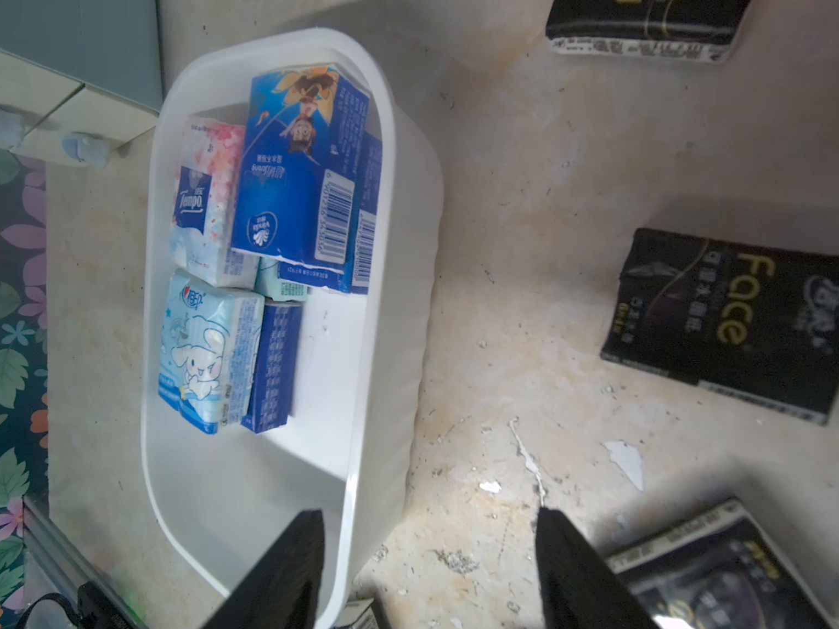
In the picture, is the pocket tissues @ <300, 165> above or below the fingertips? above
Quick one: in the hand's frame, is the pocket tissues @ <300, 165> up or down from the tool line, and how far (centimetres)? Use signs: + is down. -7.5
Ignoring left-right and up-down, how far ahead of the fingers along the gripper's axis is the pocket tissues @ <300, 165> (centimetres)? 9.6
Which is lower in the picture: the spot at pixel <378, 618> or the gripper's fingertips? the spot at pixel <378, 618>
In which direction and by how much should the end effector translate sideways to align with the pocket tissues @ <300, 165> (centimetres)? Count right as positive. -4.7
